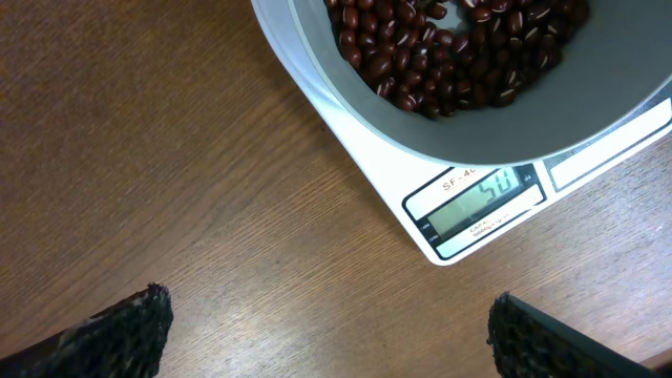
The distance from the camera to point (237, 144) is 18.2 centimetres.
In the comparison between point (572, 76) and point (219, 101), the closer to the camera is point (572, 76).
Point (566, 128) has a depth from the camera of 10.5 centimetres.
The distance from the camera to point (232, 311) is 22.6 centimetres.
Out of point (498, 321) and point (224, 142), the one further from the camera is point (224, 142).
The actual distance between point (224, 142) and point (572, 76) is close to 15.5 centimetres.
